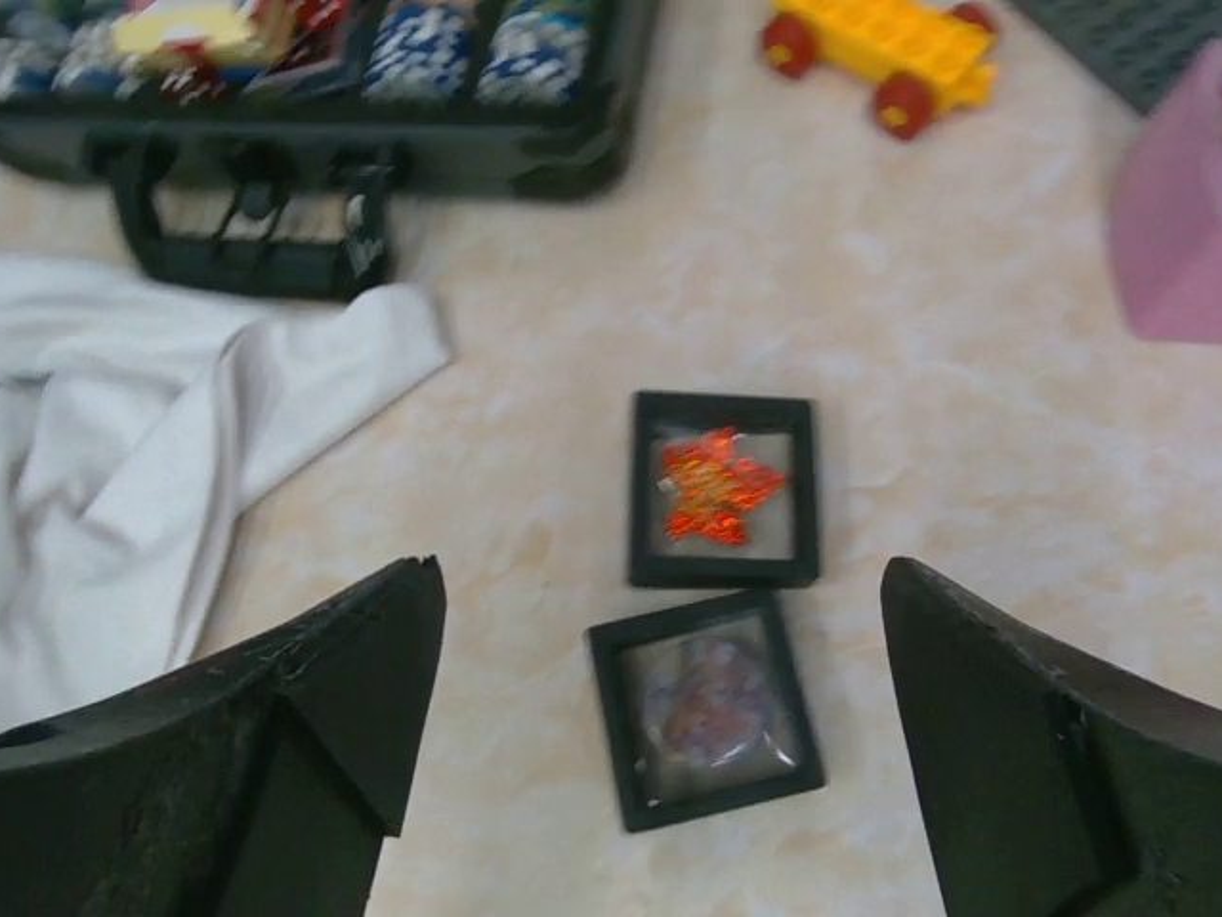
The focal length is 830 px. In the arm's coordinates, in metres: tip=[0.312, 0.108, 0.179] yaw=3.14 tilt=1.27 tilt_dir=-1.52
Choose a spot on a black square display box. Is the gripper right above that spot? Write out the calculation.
Black square display box: at (736, 619)
Spot straight below the gripper: (733, 690)
Gap right in the picture ≈ 0.002 m
Gap up in the picture ≈ 0.025 m
Picture right, in the arm's axes = (cos(yaw), sin(yaw)) = (cos(3.14), sin(3.14)) = (-1.000, 0.002)
Picture up, in the arm's axes = (-sin(yaw), cos(yaw)) = (-0.002, -1.000)
Move = gap right × picture right + gap up × picture up = 0.002 × (-1.000, 0.002) + 0.025 × (-0.002, -1.000) = (-0.002, -0.025) m
Target = tip + move = (0.312, 0.108) + (-0.002, -0.025) = (0.310, 0.083) m
Distance to move = √((-0.002)² + (-0.025)²) = 0.025 m
Lined up (within 0.02 m)? 0.025 ≥ 0.02, so no
